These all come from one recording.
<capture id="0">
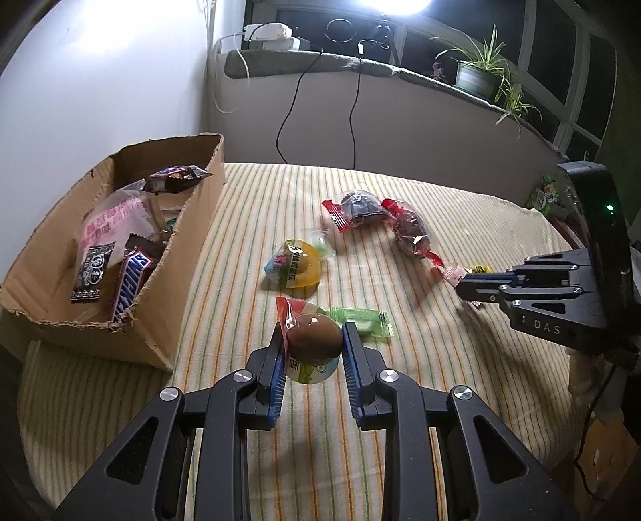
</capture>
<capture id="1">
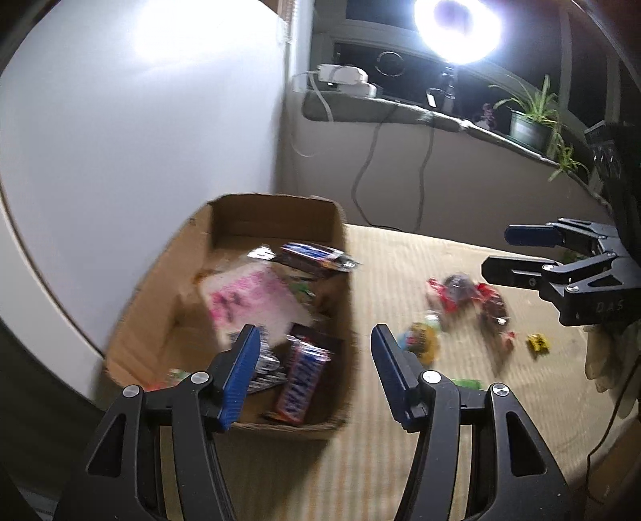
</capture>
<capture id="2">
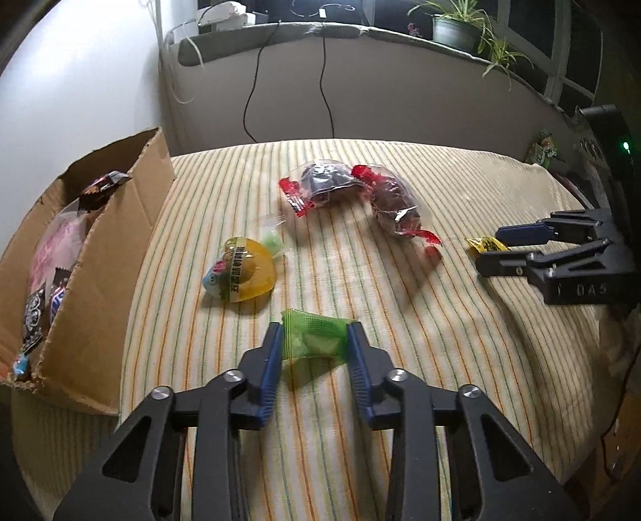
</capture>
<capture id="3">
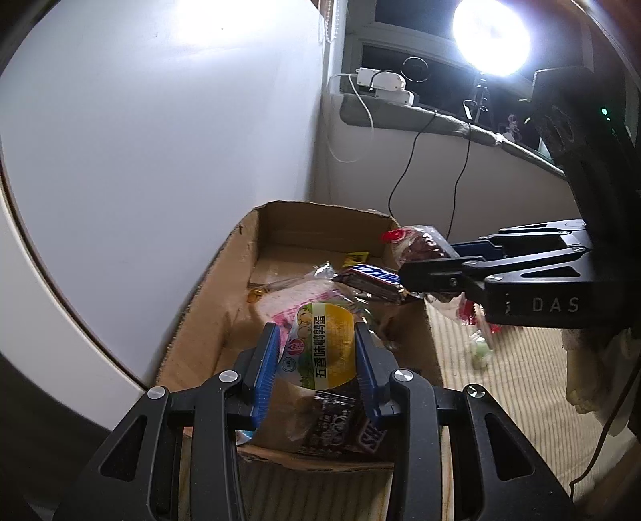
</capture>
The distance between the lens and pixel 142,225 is 116 millimetres.
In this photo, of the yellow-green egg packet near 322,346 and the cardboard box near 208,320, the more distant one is the cardboard box.
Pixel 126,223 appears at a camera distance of 102 millimetres.
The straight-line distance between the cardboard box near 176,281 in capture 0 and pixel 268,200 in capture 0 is 156 millimetres.
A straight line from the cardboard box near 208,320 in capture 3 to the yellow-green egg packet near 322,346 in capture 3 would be 115 millimetres long.
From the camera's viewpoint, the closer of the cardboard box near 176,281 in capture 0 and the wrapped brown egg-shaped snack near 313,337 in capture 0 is the wrapped brown egg-shaped snack.
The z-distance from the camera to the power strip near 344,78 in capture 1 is 468 millimetres.
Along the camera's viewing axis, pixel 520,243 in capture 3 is 121 millimetres out.
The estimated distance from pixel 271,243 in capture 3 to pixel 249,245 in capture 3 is 50 millimetres.
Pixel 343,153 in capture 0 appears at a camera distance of 612 millimetres.
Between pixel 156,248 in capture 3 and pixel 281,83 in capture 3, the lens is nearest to pixel 156,248 in capture 3.
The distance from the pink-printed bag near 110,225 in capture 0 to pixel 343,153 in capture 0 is 587 millimetres.
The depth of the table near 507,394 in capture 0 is 129 millimetres.
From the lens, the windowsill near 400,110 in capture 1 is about 487 millimetres away.
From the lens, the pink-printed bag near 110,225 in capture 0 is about 151 millimetres away.
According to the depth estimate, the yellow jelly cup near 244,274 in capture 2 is 137 millimetres from the camera.
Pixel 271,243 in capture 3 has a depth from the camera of 314 millimetres.
